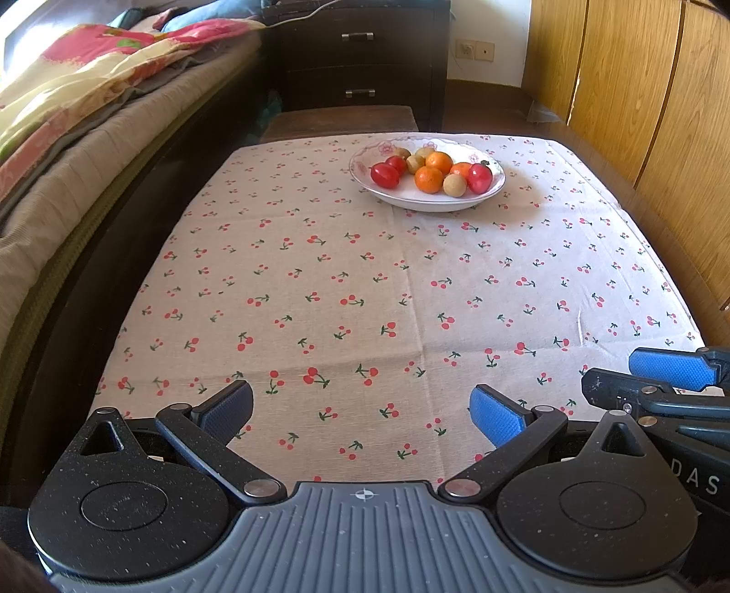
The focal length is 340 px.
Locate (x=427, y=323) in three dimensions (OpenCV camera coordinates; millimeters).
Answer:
(50, 11, 267)

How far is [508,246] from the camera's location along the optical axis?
323mm

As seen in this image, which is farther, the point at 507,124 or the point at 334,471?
the point at 507,124

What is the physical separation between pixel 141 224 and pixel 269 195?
16.6cm

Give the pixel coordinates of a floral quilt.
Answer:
(82, 82)

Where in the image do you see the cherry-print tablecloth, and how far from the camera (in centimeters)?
(365,283), 29.6 centimeters

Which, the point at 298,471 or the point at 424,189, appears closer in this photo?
the point at 298,471

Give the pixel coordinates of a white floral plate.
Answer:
[365,180]

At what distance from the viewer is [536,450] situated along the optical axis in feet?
0.23

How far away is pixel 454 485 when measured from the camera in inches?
2.41

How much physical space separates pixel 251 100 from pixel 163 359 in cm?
76.6

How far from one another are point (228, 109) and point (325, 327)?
1.947 ft

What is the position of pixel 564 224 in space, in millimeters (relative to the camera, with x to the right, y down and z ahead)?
(236, -100, 345)

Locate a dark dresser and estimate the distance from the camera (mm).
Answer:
[361, 59], 839 mm

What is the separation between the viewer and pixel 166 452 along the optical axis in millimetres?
82

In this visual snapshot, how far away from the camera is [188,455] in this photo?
0.07 metres

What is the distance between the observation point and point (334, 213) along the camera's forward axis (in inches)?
14.37

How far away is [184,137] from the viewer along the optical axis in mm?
426

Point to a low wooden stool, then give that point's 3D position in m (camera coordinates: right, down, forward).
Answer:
(340, 121), at (-0.044, -0.343, 0.557)

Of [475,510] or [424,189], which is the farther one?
[424,189]

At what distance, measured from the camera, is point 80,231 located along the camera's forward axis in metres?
0.26

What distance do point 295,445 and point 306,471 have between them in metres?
0.02
